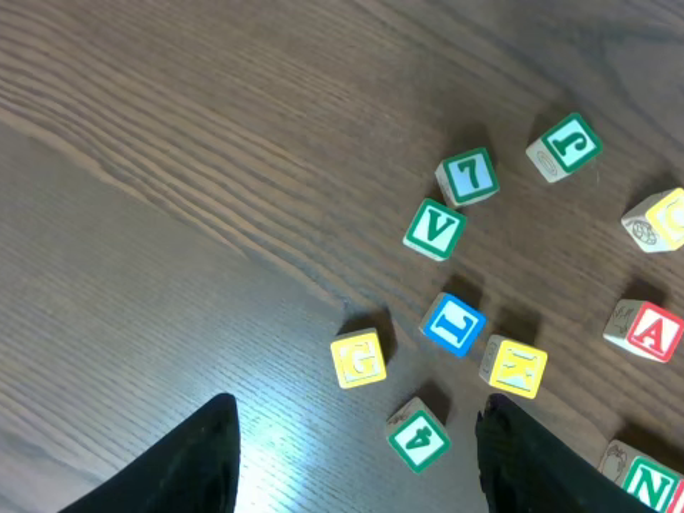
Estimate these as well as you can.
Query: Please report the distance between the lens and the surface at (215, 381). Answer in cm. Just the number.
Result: 32.7
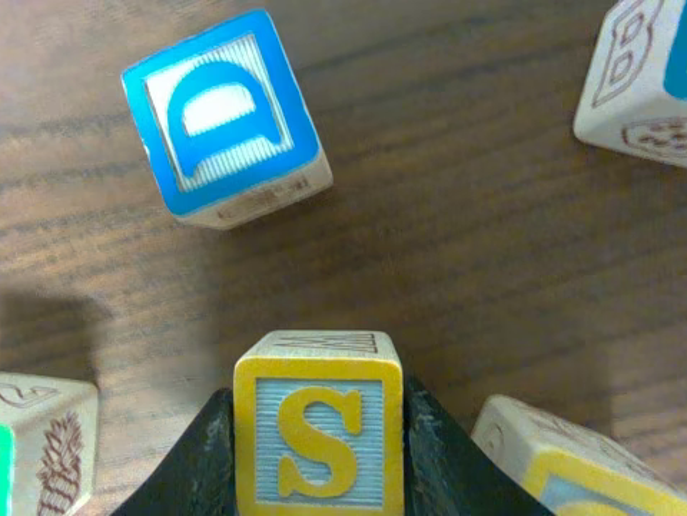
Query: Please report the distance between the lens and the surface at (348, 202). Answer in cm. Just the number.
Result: 11.2
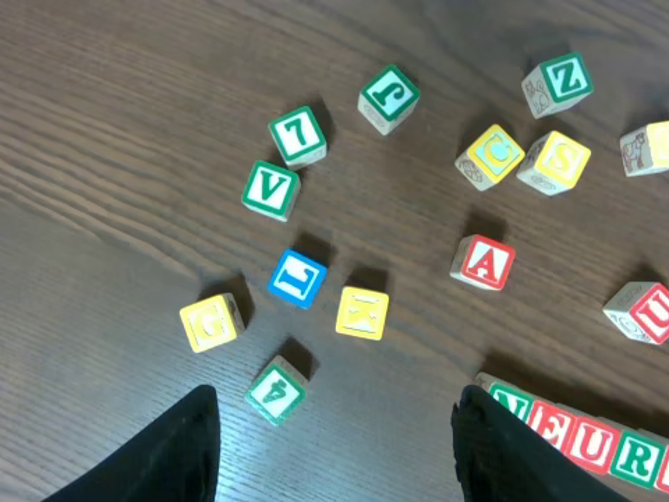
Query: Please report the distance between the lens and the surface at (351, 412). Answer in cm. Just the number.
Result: 31.9
